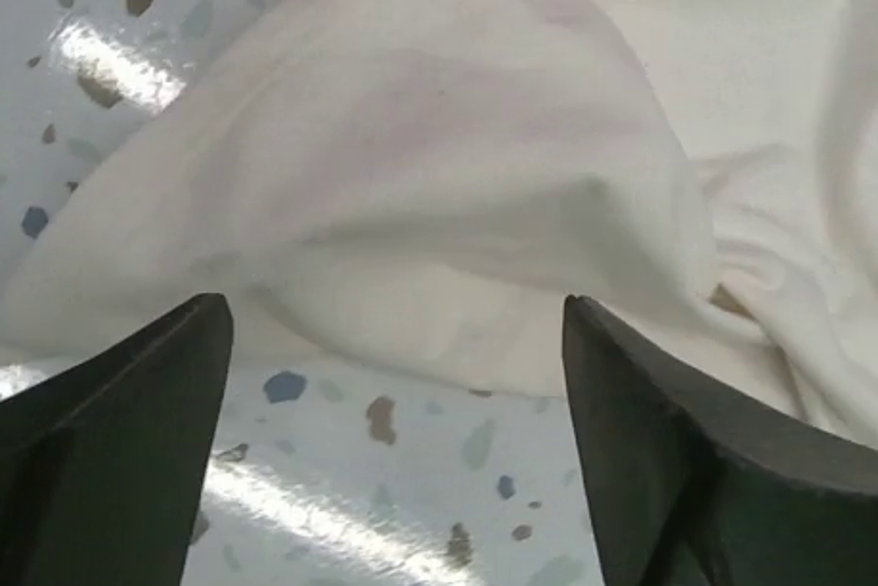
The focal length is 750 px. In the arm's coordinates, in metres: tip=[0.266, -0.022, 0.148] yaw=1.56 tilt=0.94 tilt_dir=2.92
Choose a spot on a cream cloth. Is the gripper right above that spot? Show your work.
Cream cloth: pixel (697, 113)
Going straight down, the gripper lands at: (308, 278)
Gap right in the image ≈ 0.181 m
Gap up in the image ≈ 0.073 m
Image right, in the arm's axes = (cos(yaw), sin(yaw)) = (cos(1.56), sin(1.56)) = (0.011, 1.000)
Image up, in the arm's axes = (-sin(yaw), cos(yaw)) = (-1.000, 0.011)
Move = gap right × image right + gap up × image up = 0.181 × (0.011, 1.000) + 0.073 × (-1.000, 0.011) = (-0.071, 0.182) m
New position = tip + move = (0.266, -0.022) + (-0.071, 0.182) = (0.195, 0.160) m
Distance to move = √((-0.071)² + 0.182²) = 0.195 m
Lined up (within 0.02 m)? 0.195 ≥ 0.02, so no
